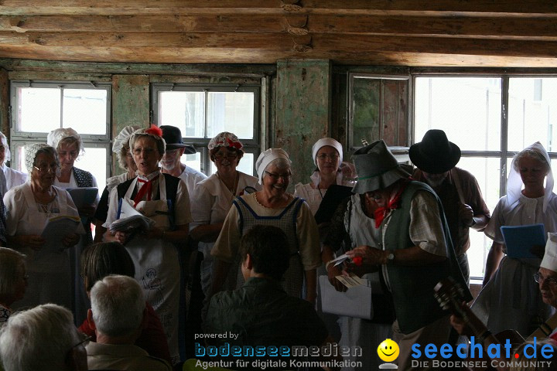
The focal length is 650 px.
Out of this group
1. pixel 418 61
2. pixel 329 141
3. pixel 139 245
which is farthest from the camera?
pixel 418 61

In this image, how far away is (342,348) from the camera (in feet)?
12.7

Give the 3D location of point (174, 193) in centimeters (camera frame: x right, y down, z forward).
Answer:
(-62, 5, 389)

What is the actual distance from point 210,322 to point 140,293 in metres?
0.39

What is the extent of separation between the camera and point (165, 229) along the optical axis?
3.84 meters

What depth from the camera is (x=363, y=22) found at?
17.4 ft

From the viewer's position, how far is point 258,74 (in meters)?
6.48

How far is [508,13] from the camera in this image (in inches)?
189

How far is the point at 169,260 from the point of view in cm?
385

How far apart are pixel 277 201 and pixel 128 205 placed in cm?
85

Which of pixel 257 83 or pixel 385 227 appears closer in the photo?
pixel 385 227

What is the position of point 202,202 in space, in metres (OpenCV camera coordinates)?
(-0.51, 0.12, 4.36)

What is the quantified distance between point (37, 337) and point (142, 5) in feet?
12.0

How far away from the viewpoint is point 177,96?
6.75 m

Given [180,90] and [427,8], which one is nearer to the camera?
[427,8]

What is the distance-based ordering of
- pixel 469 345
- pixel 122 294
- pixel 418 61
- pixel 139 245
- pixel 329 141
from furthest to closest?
pixel 418 61 → pixel 329 141 → pixel 139 245 → pixel 469 345 → pixel 122 294

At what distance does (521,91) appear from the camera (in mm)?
6441

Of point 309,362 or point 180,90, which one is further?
point 180,90

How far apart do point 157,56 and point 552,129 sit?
12.9 feet

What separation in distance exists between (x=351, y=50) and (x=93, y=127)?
2.85 m

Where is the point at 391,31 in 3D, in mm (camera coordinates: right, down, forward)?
(925, -1260, 5312)

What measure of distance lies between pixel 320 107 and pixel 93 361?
4.27 meters

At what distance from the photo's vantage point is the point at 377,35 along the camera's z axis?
563 cm
